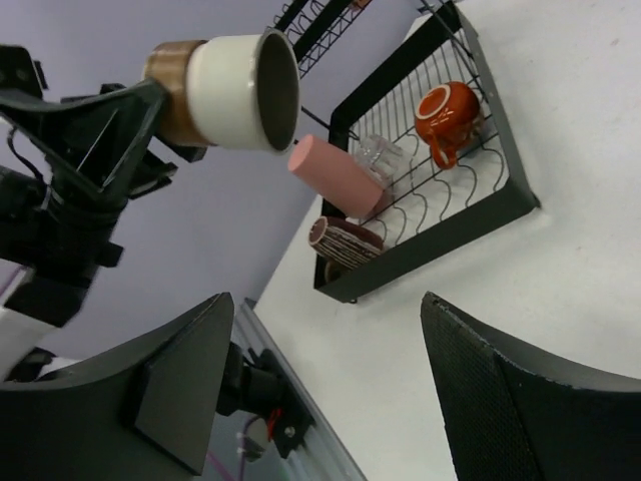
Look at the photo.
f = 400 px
> Camera directions only: what left/right, up/down and forward/back move takes the striped brown cup at x=347, y=241 to the orange-red mug at x=448, y=111?
(a) right 11.6 cm; down 14.9 cm; back 3.9 cm (b) left 11.6 cm; up 14.9 cm; back 3.9 cm (c) right 11.6 cm; up 14.9 cm; back 3.9 cm (d) left 11.6 cm; down 14.9 cm; back 3.9 cm
c
> In the picture, does the path from the orange-red mug at x=448, y=111 to the tray at x=502, y=205 go down or up?
(a) up (b) down
b
> Does a move to the right take the gripper toward the tray at x=502, y=205?
(a) Yes (b) No
a
